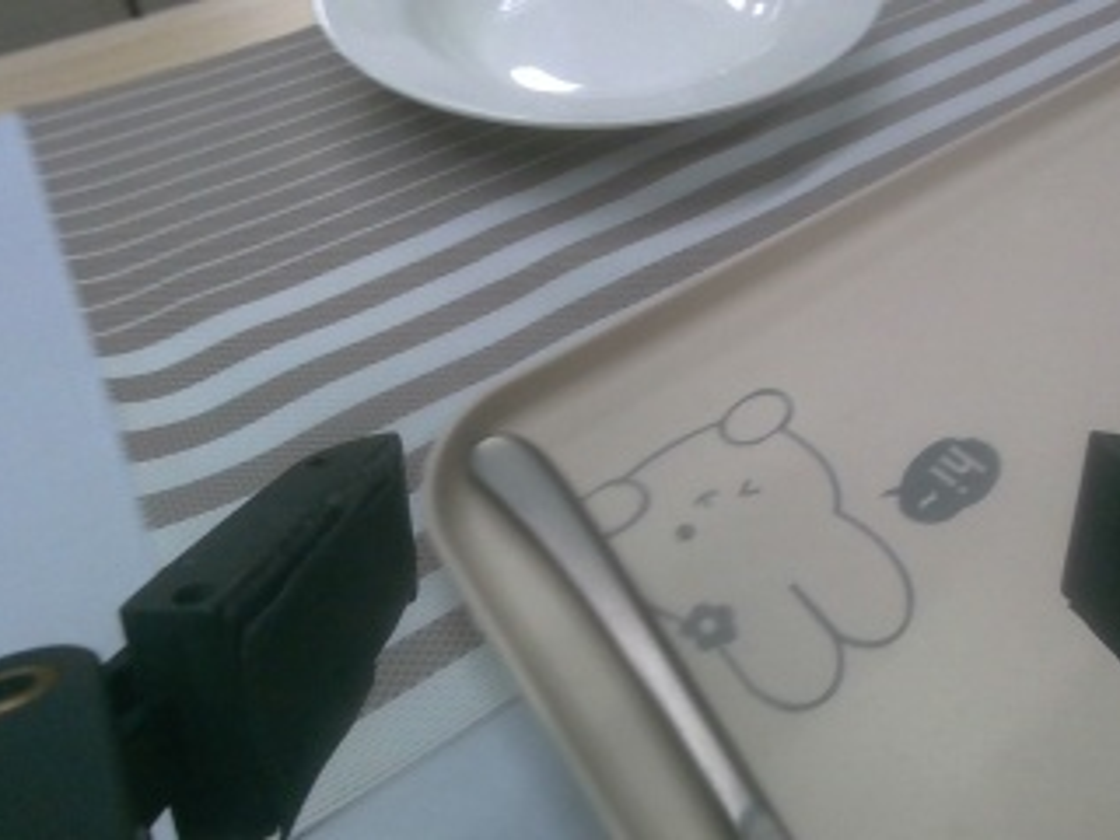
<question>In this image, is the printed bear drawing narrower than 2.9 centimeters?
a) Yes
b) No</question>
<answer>b)</answer>
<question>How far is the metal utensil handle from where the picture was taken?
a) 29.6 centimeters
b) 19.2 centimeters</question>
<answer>b)</answer>
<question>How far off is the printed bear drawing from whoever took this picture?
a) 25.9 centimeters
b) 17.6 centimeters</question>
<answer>b)</answer>
